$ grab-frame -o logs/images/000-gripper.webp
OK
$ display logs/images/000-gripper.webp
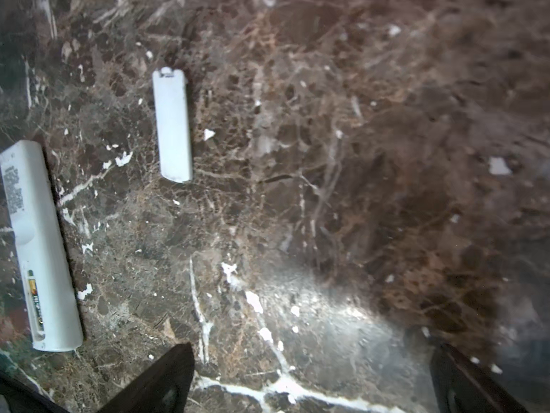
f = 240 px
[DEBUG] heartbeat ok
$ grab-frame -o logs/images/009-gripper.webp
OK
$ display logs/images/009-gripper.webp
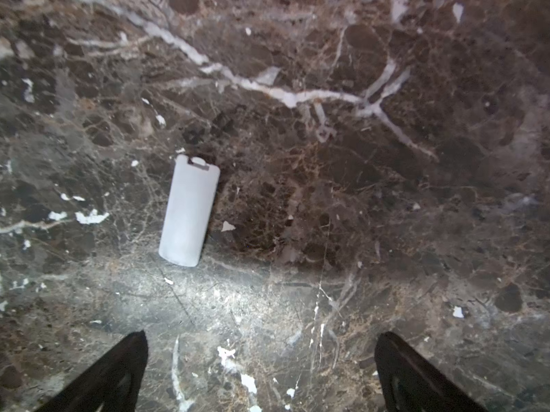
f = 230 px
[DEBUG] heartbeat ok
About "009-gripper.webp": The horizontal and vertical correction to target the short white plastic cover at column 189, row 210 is 0.038 metres left and 0.030 metres up.
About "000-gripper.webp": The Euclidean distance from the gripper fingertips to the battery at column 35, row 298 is 0.290 metres.
